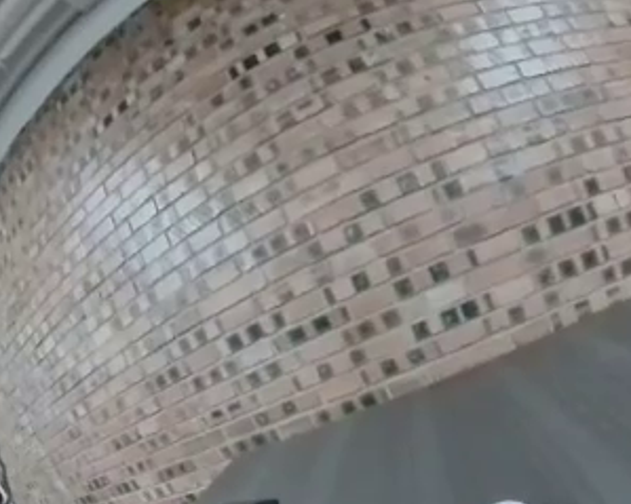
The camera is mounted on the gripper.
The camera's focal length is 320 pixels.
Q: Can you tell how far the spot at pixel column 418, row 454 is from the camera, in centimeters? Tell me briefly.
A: The distance between the lens and the spot at pixel column 418, row 454 is 39.2 cm.
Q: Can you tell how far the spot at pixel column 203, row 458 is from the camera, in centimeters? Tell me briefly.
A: The distance between the lens and the spot at pixel column 203, row 458 is 92.9 cm.
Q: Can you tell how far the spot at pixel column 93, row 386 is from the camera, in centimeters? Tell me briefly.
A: The distance between the lens and the spot at pixel column 93, row 386 is 108.5 cm.
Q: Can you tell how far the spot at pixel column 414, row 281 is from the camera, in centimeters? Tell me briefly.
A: The distance between the lens and the spot at pixel column 414, row 281 is 78.2 cm.
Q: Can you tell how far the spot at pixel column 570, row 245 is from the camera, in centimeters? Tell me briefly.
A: The distance between the lens and the spot at pixel column 570, row 245 is 67.6 cm.
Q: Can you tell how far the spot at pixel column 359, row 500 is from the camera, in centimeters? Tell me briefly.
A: The distance between the lens and the spot at pixel column 359, row 500 is 34.3 cm.
